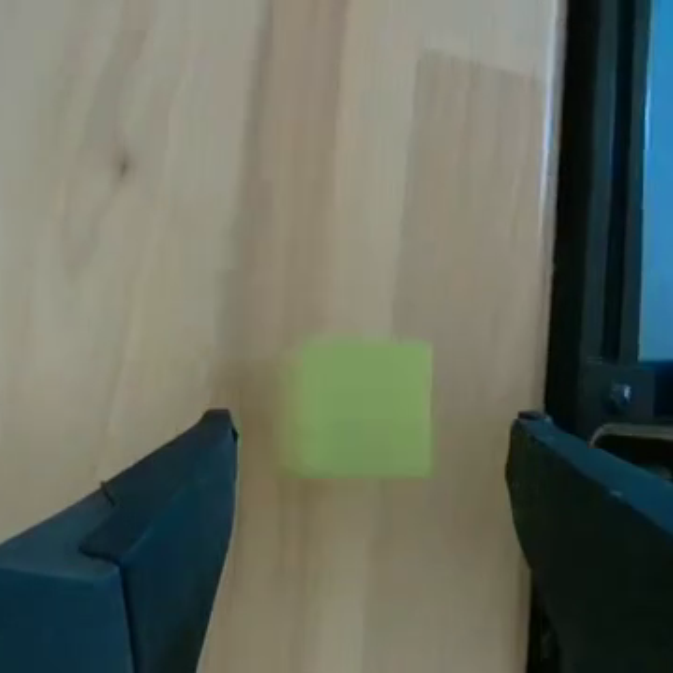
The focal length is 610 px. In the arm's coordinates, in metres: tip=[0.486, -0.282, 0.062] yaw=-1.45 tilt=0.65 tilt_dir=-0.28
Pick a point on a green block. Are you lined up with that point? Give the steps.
Green block: at (359, 382)
Where the gripper would land if lowered straight down: (331, 454)
Offset right in the image ≈ 0.006 m
Offset up in the image ≈ 0.015 m
Image right, in the arm's axes = (cos(yaw), sin(yaw)) = (cos(-1.45), sin(-1.45)) = (0.121, -0.993)
Image up, in the arm's axes = (-sin(yaw), cos(yaw)) = (0.993, 0.121)
Move = offset right × image right + offset up × image up = 0.006 × (0.121, -0.993) + 0.015 × (0.993, 0.121) = (0.016, -0.004) m
New position = tip + move = (0.486, -0.282) + (0.016, -0.004) = (0.502, -0.286) m
Length of the move = √(0.016² + (-0.004)²) = 0.016 m
Lined up (within 0.02 m)? 0.016 < 0.02, so yes
